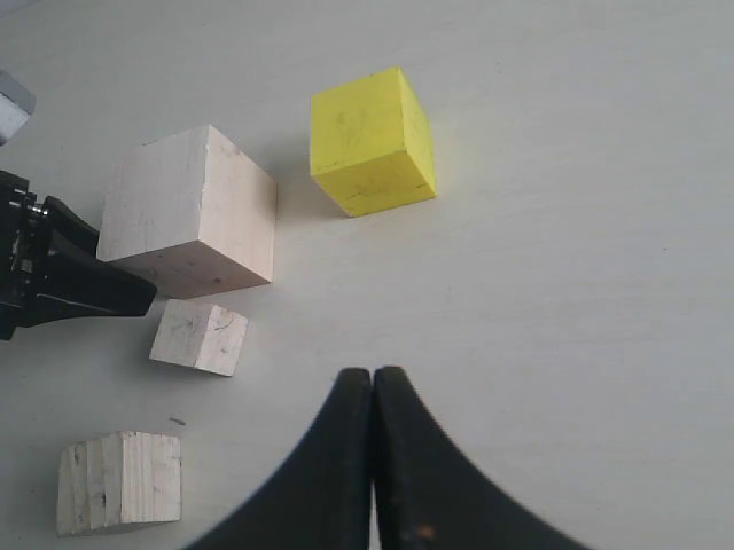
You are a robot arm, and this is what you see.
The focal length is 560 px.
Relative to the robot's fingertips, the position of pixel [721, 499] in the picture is lower.
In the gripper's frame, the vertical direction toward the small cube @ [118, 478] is down.
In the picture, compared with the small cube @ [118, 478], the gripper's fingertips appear higher.
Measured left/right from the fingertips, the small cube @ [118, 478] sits 13.8 cm to the left.
